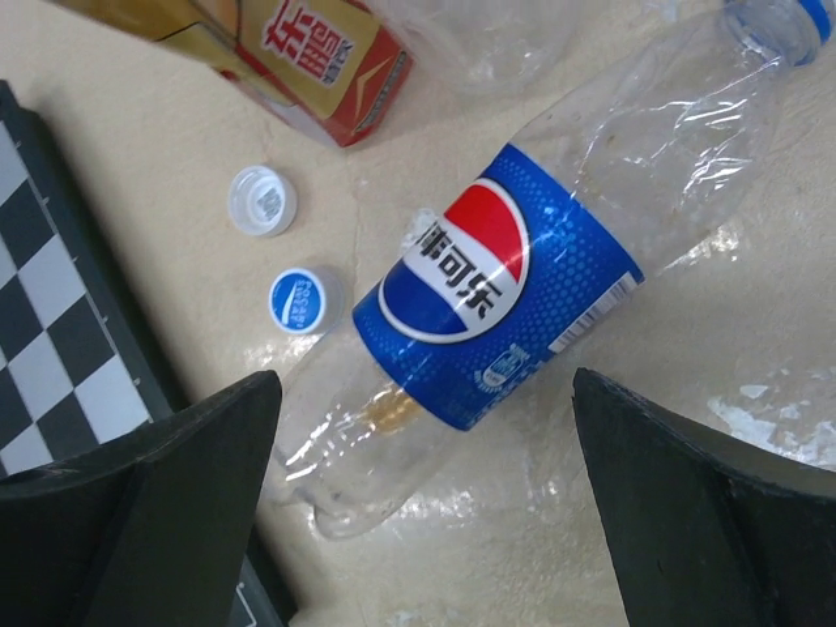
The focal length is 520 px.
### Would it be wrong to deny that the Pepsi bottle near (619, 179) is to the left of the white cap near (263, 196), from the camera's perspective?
No

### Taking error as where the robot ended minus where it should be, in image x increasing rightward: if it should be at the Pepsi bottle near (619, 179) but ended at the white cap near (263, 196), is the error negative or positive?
Negative

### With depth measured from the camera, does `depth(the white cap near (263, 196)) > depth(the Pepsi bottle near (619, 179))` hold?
Yes

